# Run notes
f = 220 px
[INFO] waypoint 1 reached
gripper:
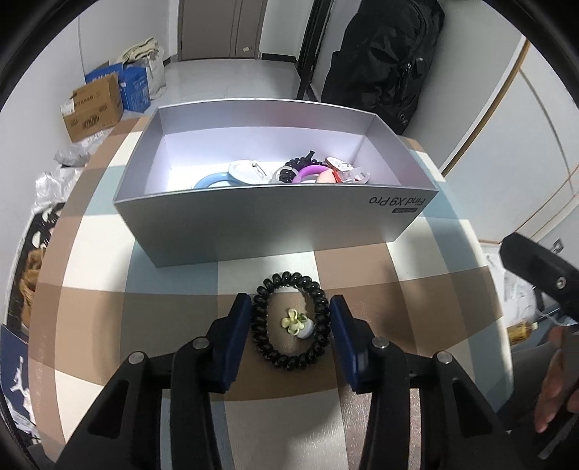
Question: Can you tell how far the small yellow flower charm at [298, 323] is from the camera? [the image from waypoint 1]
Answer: 0.119 m

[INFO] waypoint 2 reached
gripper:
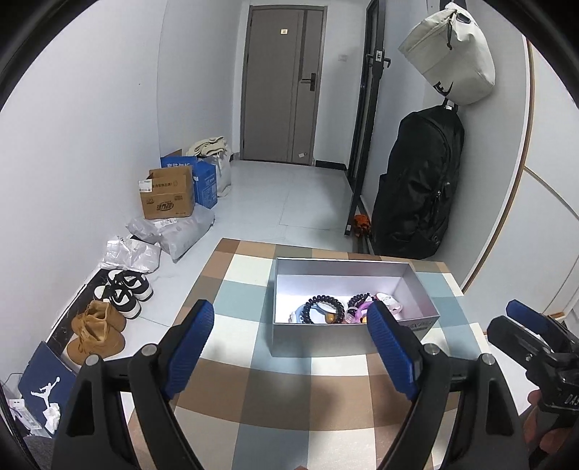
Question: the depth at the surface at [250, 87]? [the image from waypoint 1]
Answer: 1.196 m

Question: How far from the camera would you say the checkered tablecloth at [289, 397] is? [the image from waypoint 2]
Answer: 0.179 m

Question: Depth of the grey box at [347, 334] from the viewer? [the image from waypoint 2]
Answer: 0.195 m

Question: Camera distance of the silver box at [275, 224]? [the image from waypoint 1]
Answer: 0.113 m

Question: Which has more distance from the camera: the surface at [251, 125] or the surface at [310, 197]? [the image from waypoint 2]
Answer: the surface at [251, 125]

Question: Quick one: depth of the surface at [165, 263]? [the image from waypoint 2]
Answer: 0.923 m

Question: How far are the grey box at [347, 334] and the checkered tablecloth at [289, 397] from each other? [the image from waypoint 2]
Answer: 0.084 m

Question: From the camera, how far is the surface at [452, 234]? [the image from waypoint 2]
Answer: 0.476 m

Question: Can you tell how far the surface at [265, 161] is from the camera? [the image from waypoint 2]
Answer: 2.442 m

